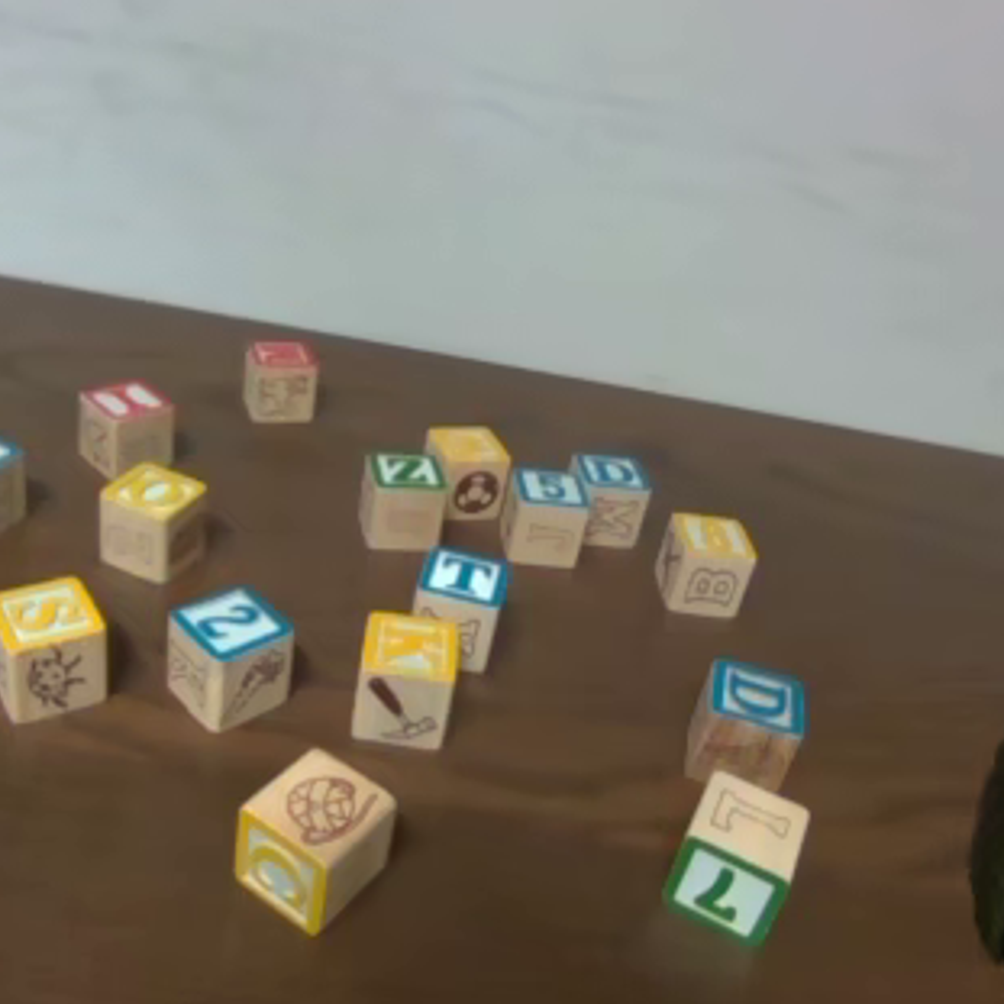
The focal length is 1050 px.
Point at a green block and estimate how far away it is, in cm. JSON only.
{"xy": [724, 889], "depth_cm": 29.3}
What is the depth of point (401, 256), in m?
0.594
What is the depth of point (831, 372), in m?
0.612
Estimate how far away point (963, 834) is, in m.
0.352
